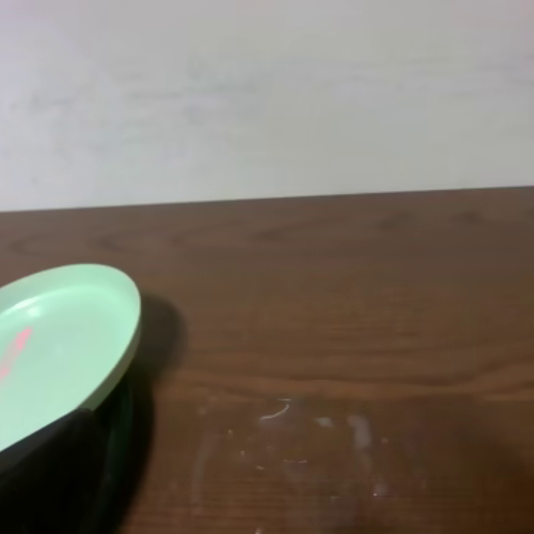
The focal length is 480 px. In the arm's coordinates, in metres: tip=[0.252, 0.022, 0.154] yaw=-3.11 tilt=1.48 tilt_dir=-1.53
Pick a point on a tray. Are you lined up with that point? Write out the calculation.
Tray: at (20, 364)
Where the gripper would land if lowered vertically: below the image
Gap right in the image ≈ -0.244 m
Gap up in the image ≈ 0.208 m
Image right, in the arm's axes = (cos(yaw), sin(yaw)) = (cos(-3.11), sin(-3.11)) = (-1.000, -0.032)
Image up, in the arm's axes = (-sin(yaw), cos(yaw)) = (0.032, -1.000)
Move = gap right · image right + gap up · image up = -0.244 · (-1.000, -0.032) + 0.208 · (0.032, -1.000) = (0.251, -0.200) m
Goal = tip + move = (0.252, 0.022) + (0.251, -0.200) = (0.503, -0.178) m
Length of the move = √(0.251² + (-0.200)²) = 0.321 m
Lined up (within 0.02 m)? 0.321 ≥ 0.02, so no
